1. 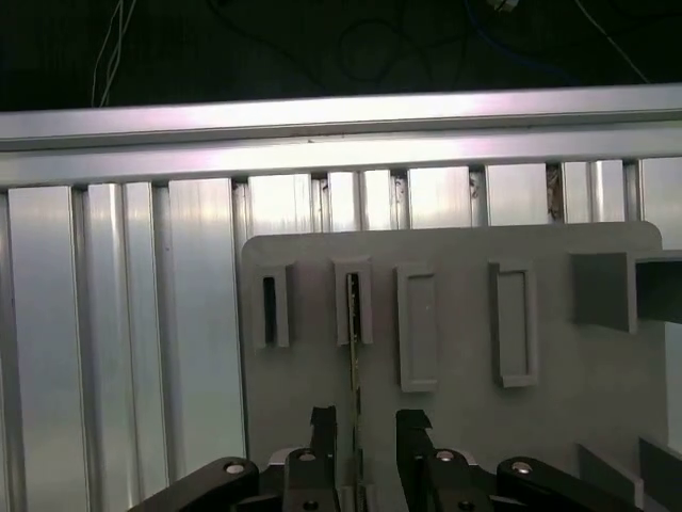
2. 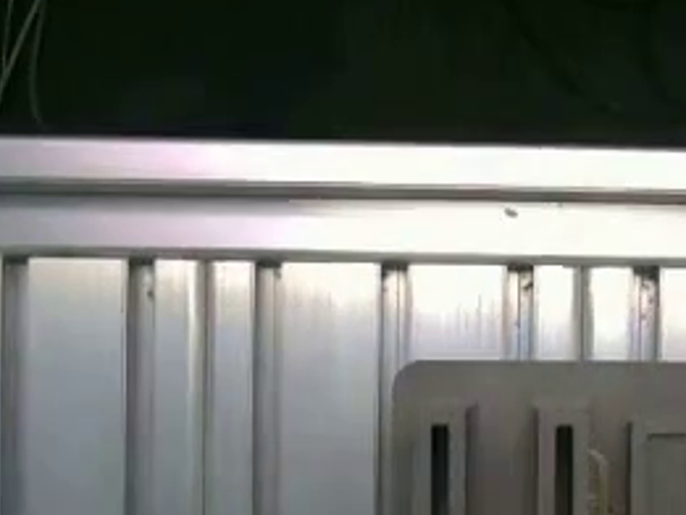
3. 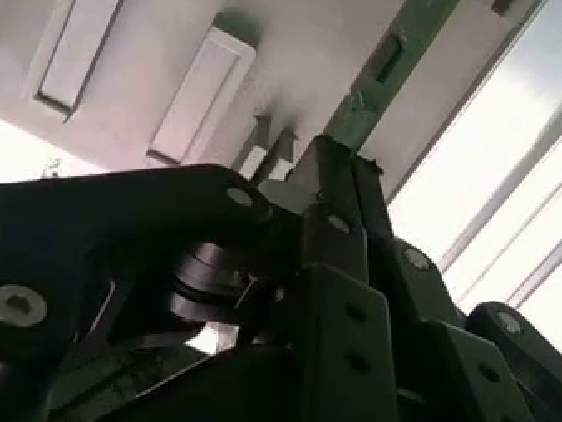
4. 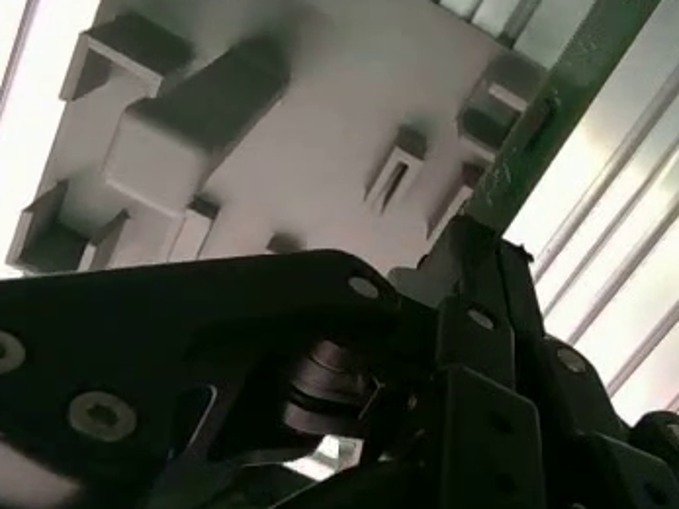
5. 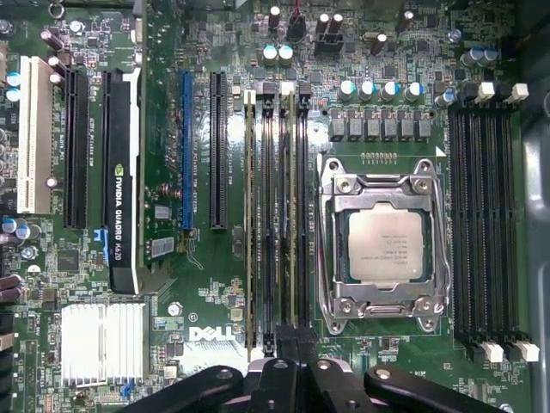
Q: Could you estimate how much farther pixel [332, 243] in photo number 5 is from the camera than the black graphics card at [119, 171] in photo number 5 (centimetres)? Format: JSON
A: {"answer_cm": 6.9}
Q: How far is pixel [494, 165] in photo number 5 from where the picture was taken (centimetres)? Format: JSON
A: {"answer_cm": 20.6}
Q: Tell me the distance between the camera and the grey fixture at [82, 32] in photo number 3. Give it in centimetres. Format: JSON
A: {"answer_cm": 22.2}
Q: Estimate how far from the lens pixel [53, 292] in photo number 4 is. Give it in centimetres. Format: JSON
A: {"answer_cm": 8.9}
